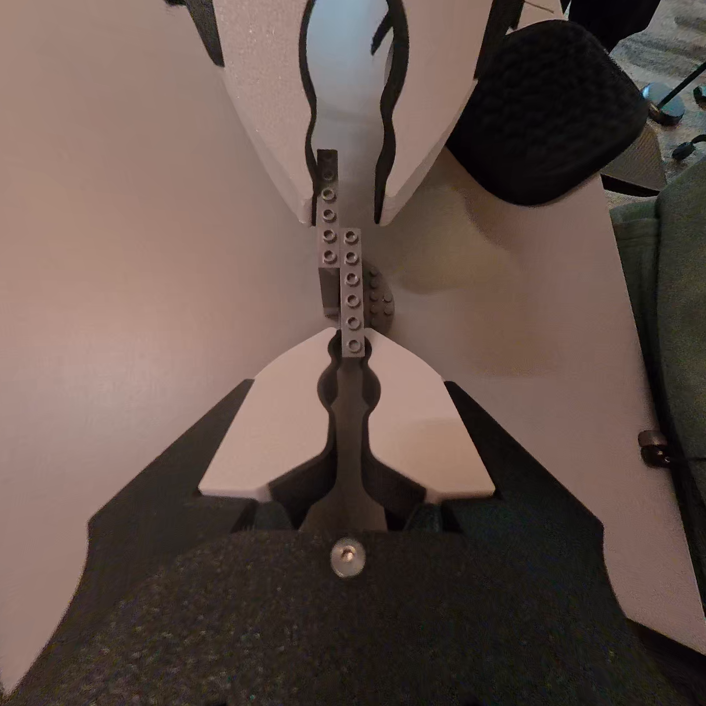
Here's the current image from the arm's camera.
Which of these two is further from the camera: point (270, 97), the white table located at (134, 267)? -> The white table located at (134, 267).
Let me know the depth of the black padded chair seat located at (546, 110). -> 21.3 cm.
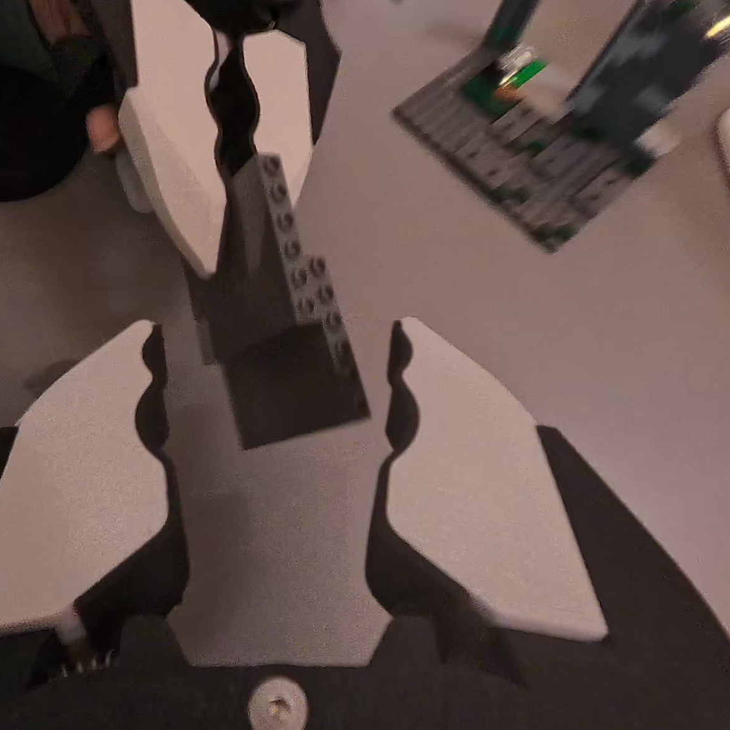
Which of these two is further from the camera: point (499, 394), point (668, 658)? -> Point (499, 394).
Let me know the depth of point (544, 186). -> 31.1 cm.
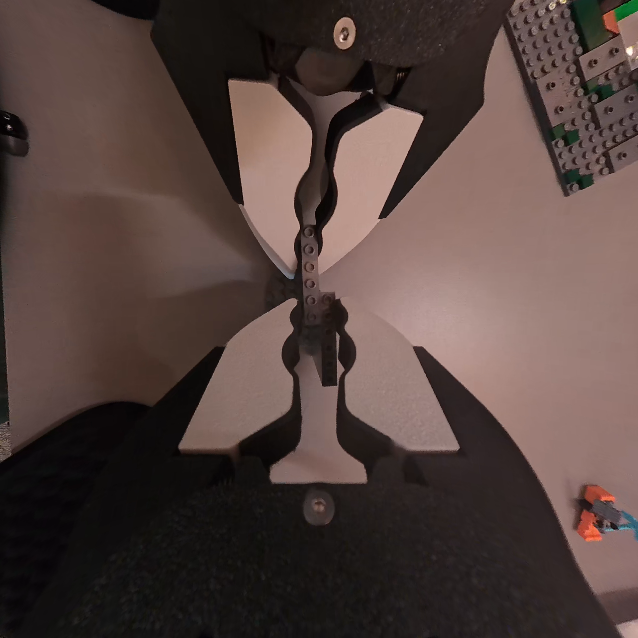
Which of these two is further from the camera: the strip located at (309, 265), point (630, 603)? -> Point (630, 603).
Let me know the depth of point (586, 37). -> 17.7 cm.
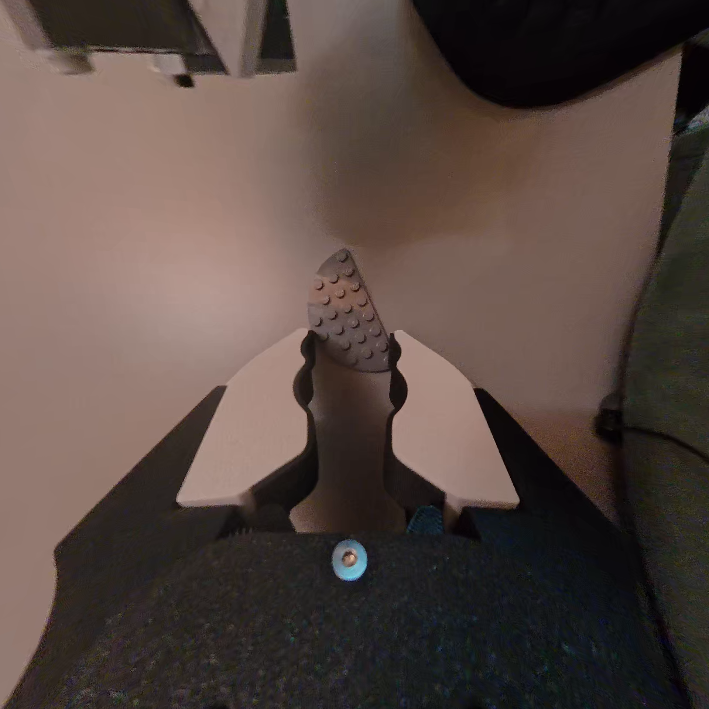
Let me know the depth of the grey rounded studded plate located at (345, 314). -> 14.7 cm.
